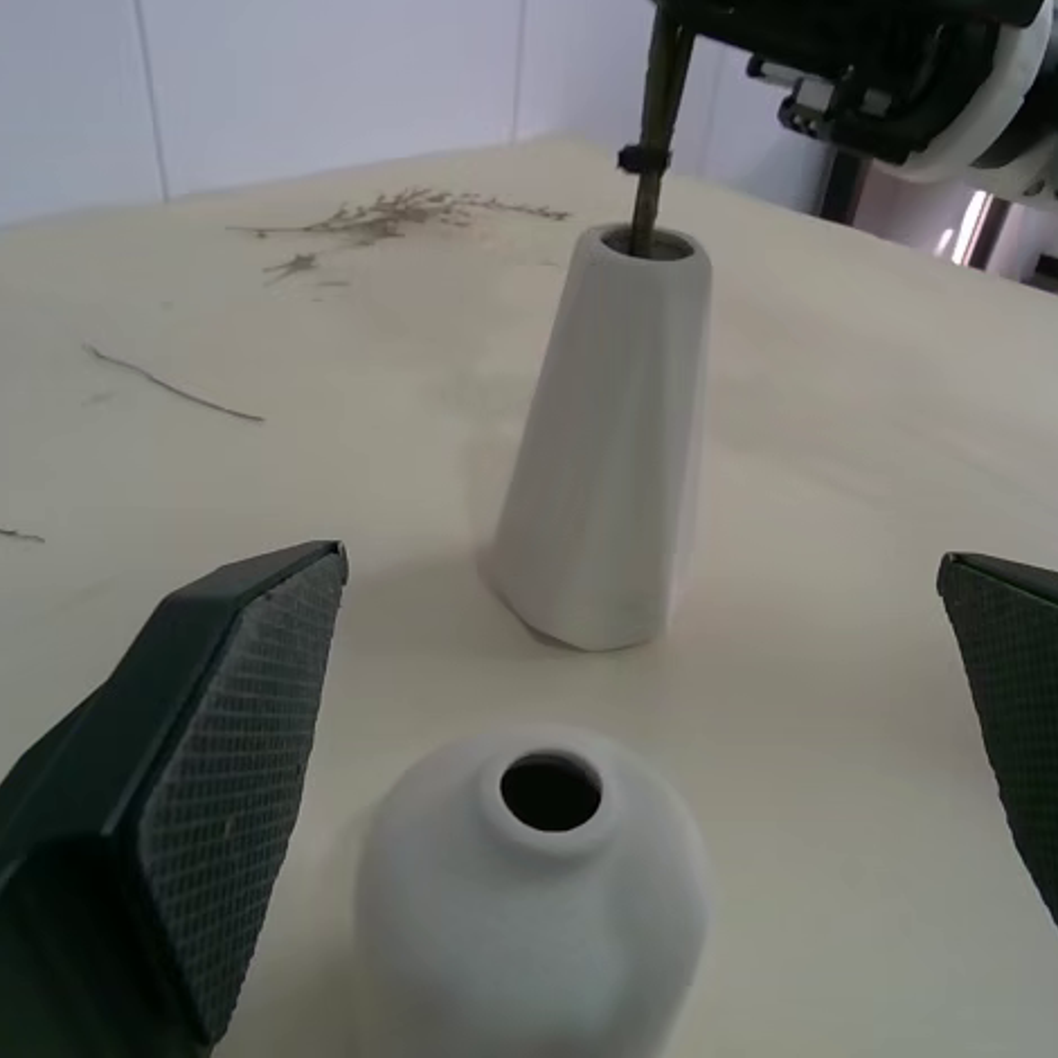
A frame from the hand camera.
Query: Is the tall vase at pixel (597, 518)'s width bigger than 8cm? (Y/N)
Result: N
Query: Give me the range from the camera to the tall vase at pixel (597, 518).
Result: approx. 28.7cm
Query: Report the longest visible dimension of the tall vase at pixel (597, 518).
Result: approx. 13.9cm
